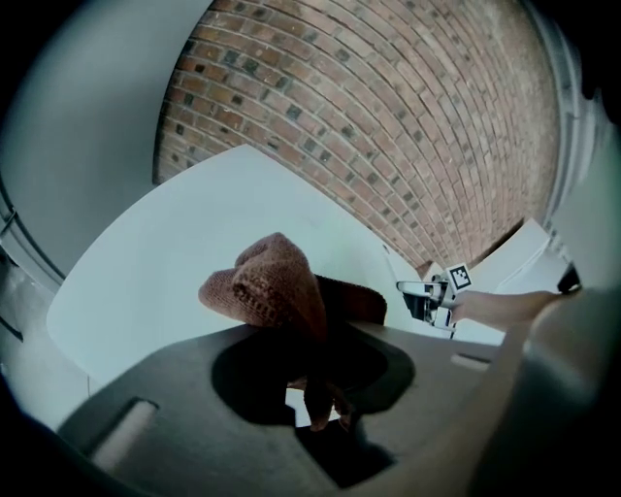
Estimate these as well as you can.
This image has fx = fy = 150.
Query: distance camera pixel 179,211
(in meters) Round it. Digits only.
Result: 0.17
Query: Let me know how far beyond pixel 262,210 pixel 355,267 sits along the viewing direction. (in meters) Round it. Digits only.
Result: 0.10
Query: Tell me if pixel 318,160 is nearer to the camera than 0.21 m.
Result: no
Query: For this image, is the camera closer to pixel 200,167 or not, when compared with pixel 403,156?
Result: yes
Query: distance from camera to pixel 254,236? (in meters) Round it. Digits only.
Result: 0.24
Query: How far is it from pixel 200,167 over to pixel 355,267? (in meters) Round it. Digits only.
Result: 0.44
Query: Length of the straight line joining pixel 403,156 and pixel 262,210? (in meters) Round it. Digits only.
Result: 0.54
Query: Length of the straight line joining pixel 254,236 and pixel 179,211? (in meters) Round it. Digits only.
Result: 0.12
